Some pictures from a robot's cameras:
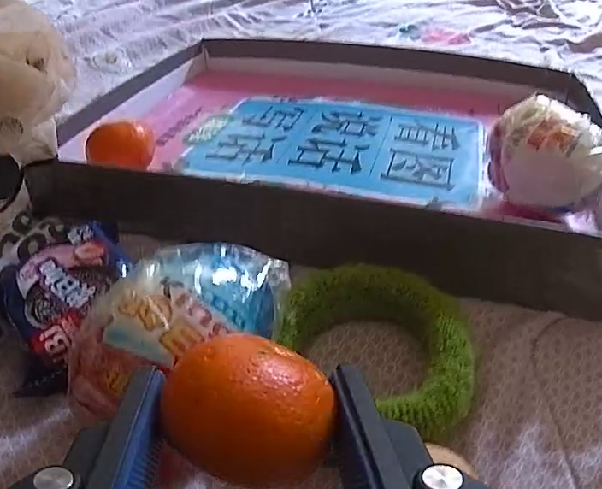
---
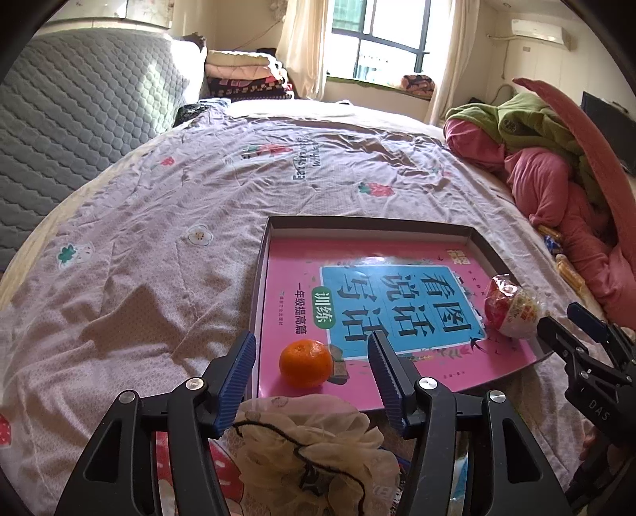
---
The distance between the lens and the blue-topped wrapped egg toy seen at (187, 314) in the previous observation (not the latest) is 0.140 m.
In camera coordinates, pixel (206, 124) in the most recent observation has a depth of 0.669 m.
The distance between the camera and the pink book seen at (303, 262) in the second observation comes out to 0.274 m.
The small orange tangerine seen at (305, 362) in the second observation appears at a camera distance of 0.157 m.
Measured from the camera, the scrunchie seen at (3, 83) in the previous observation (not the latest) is 0.150 m away.
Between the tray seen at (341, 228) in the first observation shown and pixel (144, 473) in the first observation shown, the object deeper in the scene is the tray seen at (341, 228) in the first observation shown.
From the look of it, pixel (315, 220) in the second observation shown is 0.297 m from the camera.
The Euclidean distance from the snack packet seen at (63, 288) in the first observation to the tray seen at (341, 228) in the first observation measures 0.109 m.
